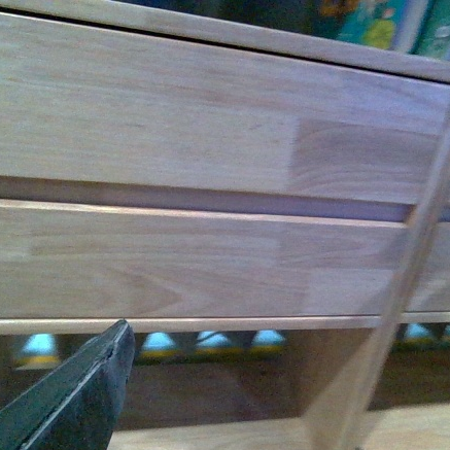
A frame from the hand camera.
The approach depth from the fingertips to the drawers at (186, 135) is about 298 millimetres.
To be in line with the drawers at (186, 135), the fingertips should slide 74 millimetres left.
